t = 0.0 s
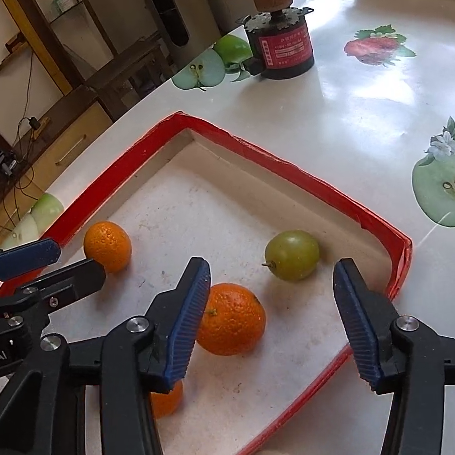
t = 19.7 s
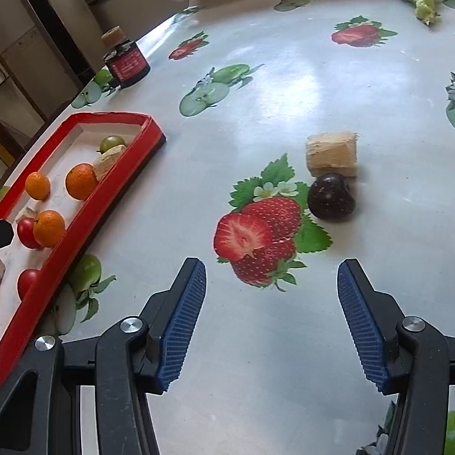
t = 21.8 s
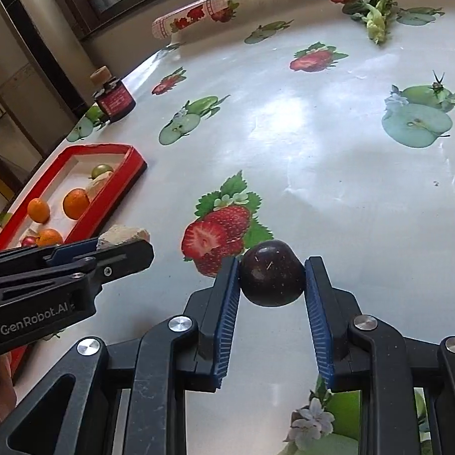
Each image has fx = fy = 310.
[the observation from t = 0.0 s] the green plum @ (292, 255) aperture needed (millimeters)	27
